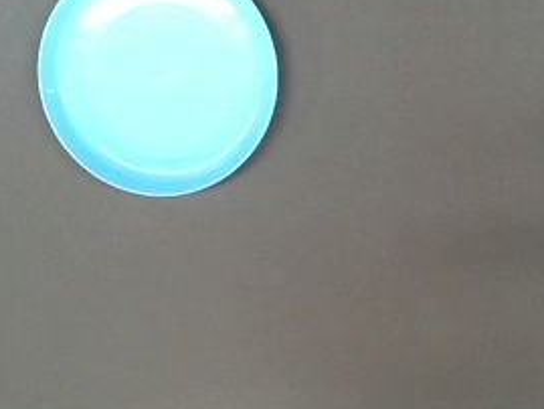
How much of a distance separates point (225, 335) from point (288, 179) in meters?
0.141

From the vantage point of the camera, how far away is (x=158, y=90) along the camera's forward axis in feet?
2.006

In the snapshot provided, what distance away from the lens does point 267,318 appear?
648 mm

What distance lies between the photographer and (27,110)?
63.2cm

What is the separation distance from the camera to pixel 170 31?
0.600 meters

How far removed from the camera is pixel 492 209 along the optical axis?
0.608 metres

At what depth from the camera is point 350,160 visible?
0.612 metres

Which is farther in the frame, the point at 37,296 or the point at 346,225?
the point at 37,296

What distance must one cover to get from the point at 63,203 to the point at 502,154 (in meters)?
0.352

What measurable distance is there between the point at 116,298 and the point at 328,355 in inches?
7.12

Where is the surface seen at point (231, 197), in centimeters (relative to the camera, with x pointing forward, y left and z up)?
(62.9, 3.1, 0.6)

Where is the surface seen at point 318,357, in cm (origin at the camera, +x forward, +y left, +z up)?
(65.0, -3.9, -12.5)

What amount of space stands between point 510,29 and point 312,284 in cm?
25.2

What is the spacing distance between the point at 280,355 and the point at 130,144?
0.688ft

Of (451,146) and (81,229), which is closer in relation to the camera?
(451,146)

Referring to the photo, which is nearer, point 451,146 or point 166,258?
point 451,146

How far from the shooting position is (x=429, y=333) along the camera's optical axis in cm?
63.5

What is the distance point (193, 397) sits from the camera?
66.9cm

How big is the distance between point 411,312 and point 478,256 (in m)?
0.071

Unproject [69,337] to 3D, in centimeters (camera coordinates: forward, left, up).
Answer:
(67.0, 16.8, -11.0)

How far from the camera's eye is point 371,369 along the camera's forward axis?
64.7 centimetres
